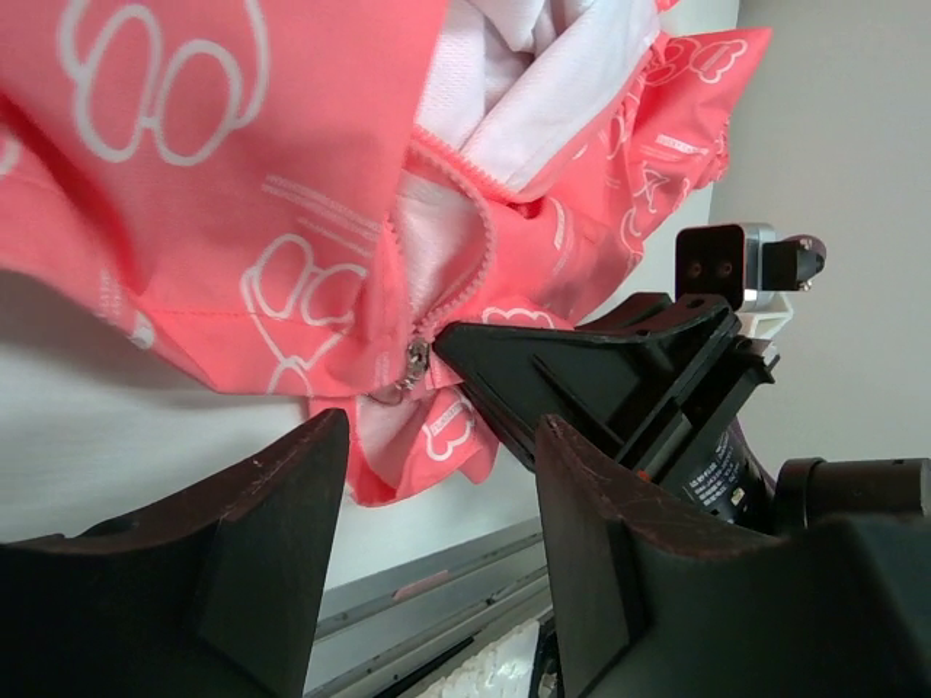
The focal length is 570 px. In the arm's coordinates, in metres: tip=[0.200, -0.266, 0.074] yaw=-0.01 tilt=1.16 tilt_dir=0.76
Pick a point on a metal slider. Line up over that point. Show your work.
Metal slider: pixel (415, 364)
Going straight down, the gripper lands at: (328, 401)
Offset right in the image ≈ 0.036 m
Offset up in the image ≈ 0.005 m
Image right, in the arm's axes = (cos(yaw), sin(yaw)) = (cos(-0.01), sin(-0.01)) = (1.000, -0.010)
Image up, in the arm's axes = (-sin(yaw), cos(yaw)) = (0.010, 1.000)
Move = offset right × image right + offset up × image up = 0.036 × (1.000, -0.010) + 0.005 × (0.010, 1.000) = (0.036, 0.005) m
New position = tip + move = (0.200, -0.266) + (0.036, 0.005) = (0.236, -0.261) m
Distance to move = √(0.036² + 0.005²) = 0.036 m
Lined up to begin with (within 0.02 m)? 0.036 ≥ 0.02, so no
